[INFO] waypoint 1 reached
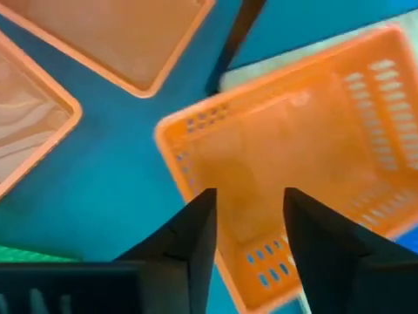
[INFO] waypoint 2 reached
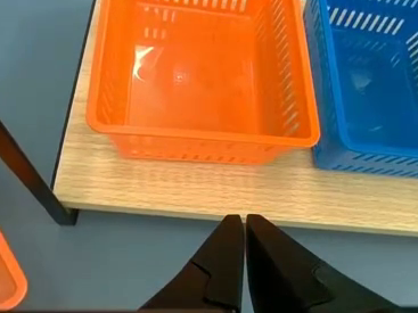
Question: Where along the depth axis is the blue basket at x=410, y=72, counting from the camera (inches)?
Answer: 11.4

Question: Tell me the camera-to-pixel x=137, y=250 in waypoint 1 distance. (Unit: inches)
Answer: 2.5

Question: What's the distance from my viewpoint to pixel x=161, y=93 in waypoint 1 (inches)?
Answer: 9.2

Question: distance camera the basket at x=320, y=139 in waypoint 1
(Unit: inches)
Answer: 9.4

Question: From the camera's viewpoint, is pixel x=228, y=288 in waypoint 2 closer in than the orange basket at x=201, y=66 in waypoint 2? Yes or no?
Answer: yes

